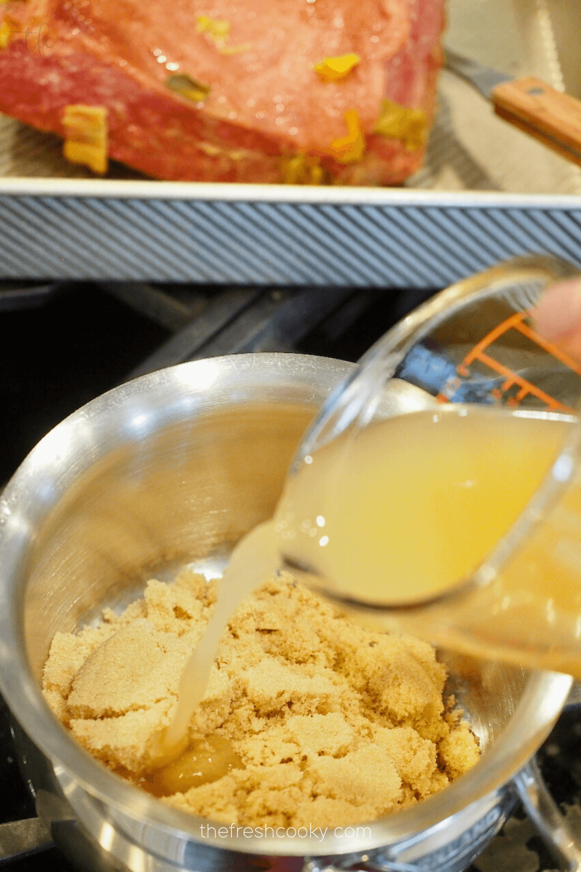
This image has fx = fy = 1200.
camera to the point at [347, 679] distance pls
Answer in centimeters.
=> 34.4 centimetres
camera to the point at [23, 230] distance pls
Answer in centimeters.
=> 43.8 centimetres
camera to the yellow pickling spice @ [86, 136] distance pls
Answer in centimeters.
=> 45.3 centimetres
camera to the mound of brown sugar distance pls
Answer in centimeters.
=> 33.0 centimetres
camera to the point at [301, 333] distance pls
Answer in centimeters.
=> 46.9 centimetres
